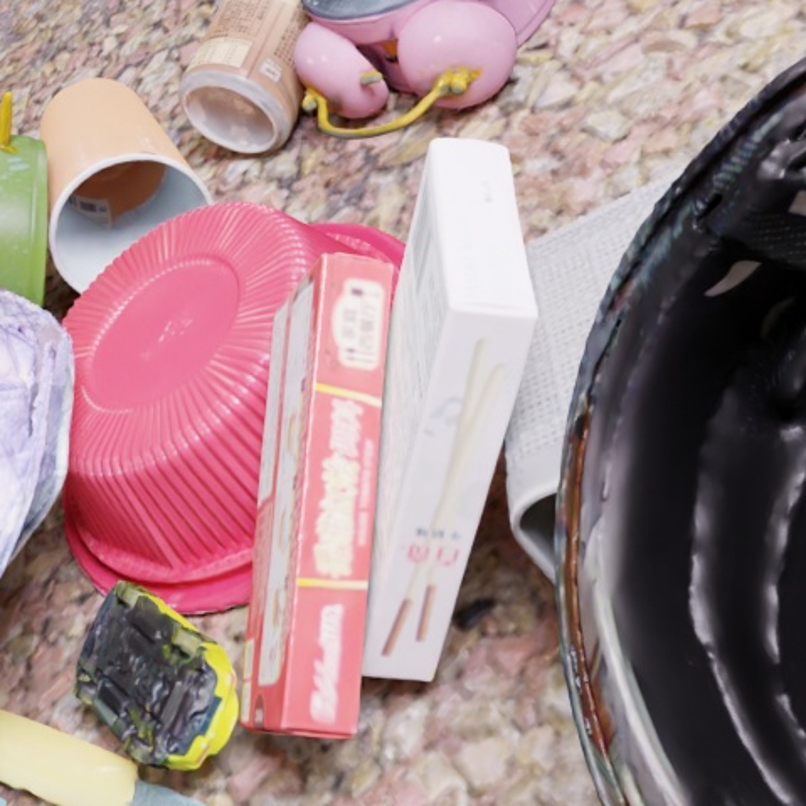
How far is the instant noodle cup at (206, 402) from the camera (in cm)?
62.9
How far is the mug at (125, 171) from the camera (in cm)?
75.7
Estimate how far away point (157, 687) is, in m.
0.548
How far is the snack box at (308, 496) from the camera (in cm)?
51.4
